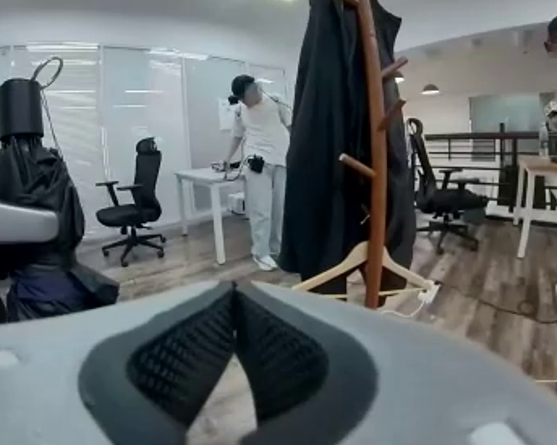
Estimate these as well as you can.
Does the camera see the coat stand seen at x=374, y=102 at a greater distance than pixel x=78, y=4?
No.

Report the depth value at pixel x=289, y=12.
Roughly 341 cm.

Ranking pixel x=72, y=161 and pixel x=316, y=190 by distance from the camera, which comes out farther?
Pixel x=72, y=161, I'd say.

